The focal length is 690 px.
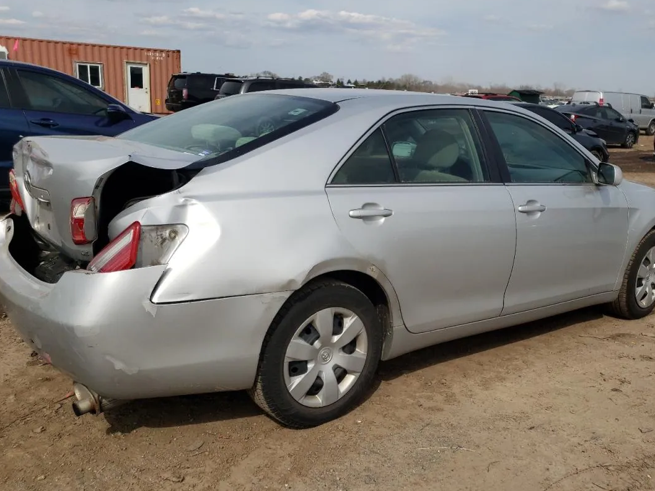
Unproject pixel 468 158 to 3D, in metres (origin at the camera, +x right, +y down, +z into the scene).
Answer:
(0.80, -0.49, 3.88)

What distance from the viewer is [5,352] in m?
4.02

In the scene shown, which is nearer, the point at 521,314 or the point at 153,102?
the point at 521,314

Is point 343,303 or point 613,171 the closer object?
point 343,303

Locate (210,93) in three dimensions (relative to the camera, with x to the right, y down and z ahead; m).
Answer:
(-3.49, -4.55, 20.85)

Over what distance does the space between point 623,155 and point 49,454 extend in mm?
20078

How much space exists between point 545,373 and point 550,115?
10.8 metres

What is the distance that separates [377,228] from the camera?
3.29 meters

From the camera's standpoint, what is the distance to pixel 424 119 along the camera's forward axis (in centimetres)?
376

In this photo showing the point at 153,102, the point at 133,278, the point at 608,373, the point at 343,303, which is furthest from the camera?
the point at 153,102

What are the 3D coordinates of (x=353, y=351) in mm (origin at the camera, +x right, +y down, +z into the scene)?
(127, 517, 3334)

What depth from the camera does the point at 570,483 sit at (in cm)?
290

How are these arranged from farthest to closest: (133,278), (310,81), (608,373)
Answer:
(310,81)
(608,373)
(133,278)

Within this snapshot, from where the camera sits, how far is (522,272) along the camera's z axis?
13.0ft

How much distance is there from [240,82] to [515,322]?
452 inches

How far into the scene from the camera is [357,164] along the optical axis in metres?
3.36

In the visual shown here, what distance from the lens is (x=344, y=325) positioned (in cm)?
324

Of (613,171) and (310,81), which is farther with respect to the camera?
(310,81)

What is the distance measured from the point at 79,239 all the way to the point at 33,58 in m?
25.3

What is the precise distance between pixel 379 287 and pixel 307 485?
1.02 metres

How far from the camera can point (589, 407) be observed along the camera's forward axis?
143 inches

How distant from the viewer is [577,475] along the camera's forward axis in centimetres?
296

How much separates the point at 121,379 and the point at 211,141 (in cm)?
129
